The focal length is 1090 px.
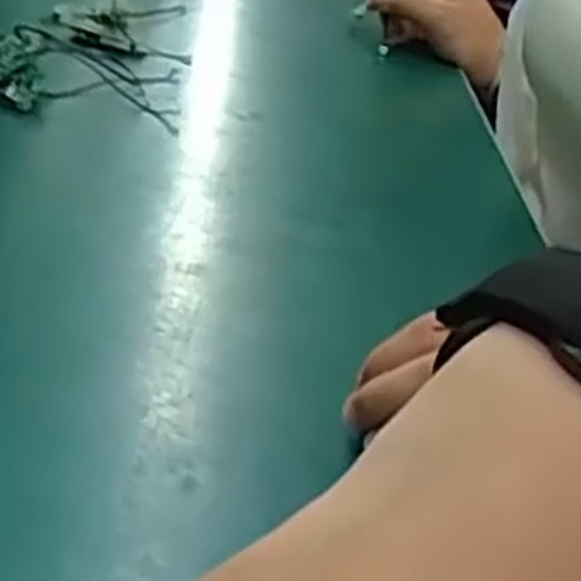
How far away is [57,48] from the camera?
724 millimetres

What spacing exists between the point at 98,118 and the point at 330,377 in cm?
31.0

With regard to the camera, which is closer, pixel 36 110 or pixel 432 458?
pixel 432 458

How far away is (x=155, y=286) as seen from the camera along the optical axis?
511 mm

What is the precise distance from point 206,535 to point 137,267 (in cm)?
19.8

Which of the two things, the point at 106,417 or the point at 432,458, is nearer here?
the point at 432,458

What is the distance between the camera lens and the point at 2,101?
684mm

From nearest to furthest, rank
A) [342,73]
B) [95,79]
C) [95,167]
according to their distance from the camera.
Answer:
[95,167] < [95,79] < [342,73]

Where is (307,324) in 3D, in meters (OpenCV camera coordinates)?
(0.008, 0.015, 0.493)

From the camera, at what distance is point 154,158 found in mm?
661

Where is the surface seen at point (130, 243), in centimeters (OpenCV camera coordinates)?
(-8.2, -2.4, 55.8)

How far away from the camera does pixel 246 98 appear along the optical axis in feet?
2.439

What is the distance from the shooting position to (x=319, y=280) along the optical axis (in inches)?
21.02

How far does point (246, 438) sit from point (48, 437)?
0.075 meters

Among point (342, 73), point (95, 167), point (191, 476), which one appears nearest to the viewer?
point (191, 476)

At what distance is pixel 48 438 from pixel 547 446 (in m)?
0.251

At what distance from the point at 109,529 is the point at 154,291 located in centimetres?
16.8

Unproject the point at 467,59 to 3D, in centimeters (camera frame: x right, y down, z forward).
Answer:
(13.6, -17.8, 86.9)

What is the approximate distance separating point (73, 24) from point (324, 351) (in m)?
0.449

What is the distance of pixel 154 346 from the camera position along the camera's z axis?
467 millimetres

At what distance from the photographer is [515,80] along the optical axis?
71.4 cm

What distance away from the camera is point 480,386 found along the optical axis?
211mm
